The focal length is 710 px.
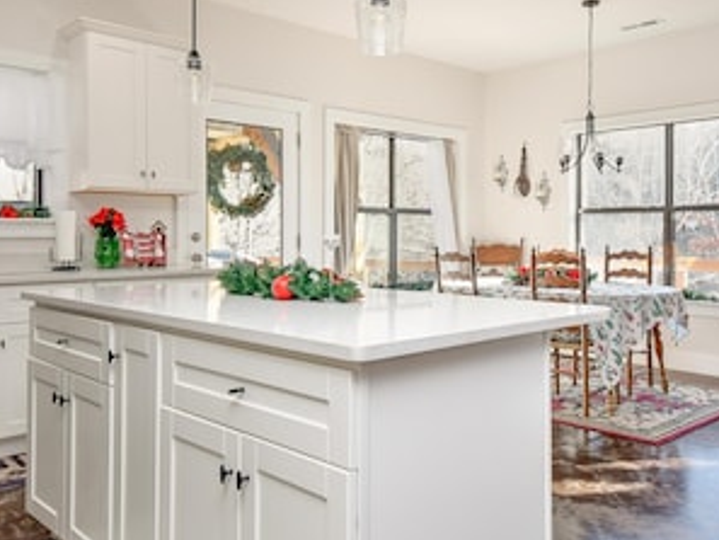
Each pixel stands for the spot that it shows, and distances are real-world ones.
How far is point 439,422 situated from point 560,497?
5.86ft

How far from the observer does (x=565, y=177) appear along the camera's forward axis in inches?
249

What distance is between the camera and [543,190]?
254 inches

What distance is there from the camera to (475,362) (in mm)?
1603

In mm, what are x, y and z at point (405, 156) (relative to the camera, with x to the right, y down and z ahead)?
(445, -1055, 6404)

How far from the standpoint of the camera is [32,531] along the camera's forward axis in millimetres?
2958

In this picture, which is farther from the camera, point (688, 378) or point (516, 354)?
point (688, 378)

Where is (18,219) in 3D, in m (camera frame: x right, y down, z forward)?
(-1.93, -0.31, 4.25)

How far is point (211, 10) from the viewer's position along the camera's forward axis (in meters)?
5.02

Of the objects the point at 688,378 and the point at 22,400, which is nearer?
the point at 22,400

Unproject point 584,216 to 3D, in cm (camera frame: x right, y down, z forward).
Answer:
(206, -49, 621)

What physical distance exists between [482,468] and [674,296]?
316 centimetres

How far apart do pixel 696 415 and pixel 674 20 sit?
293cm

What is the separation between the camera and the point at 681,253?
18.3ft

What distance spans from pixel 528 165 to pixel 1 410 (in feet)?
15.4

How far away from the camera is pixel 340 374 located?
143cm

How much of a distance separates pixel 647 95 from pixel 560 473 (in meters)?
3.63

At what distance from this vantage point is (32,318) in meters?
2.83

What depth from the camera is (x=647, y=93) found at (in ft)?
18.4

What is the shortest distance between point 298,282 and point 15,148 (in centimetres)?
285

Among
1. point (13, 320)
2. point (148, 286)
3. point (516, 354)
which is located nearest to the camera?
point (516, 354)

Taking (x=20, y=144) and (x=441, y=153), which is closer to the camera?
(x=20, y=144)

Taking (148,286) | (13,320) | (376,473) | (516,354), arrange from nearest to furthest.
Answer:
(376,473), (516,354), (148,286), (13,320)
